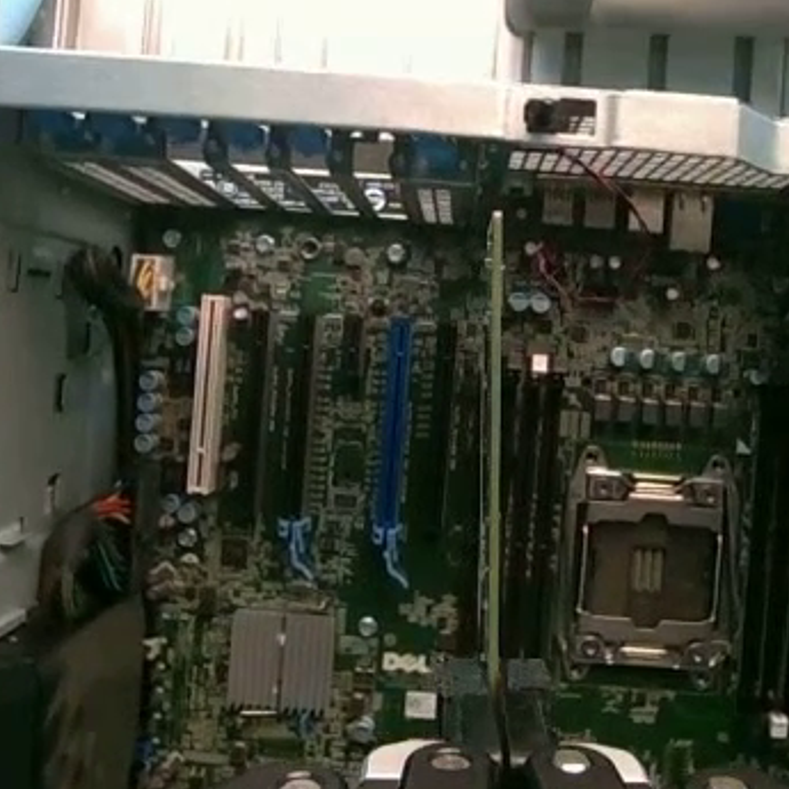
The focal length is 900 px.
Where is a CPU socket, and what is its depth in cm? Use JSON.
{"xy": [646, 534], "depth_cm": 39.4}
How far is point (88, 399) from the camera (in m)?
0.37
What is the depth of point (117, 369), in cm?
39.5
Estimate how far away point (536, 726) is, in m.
0.11
